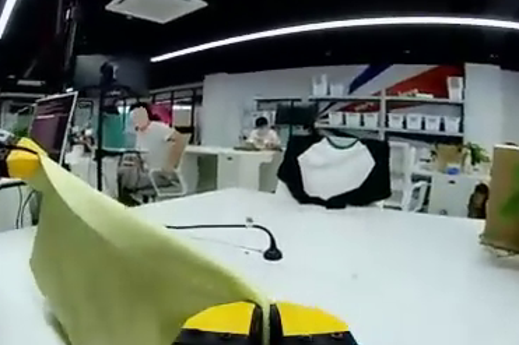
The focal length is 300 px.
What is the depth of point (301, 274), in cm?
49.5
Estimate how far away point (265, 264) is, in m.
0.532
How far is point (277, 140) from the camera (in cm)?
466.2
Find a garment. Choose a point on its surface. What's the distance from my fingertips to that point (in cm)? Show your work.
Where the fingertips would meet: at (291, 288), depth ≈ 12.8 cm
Garment: at (323, 175), depth ≈ 116.9 cm
Ahead = object depth - fingertip depth = 116.9 - 12.8 = 104.1 cm
Right of the fingertips ≈ 21.6 cm
Down from the fingertips ≈ -2.7 cm
Distance = sqrt(ahead^2 + right^2 + down^2) = sqrt(104.1^2 + 21.6^2 + (-2.7)^2) = 106.4 cm
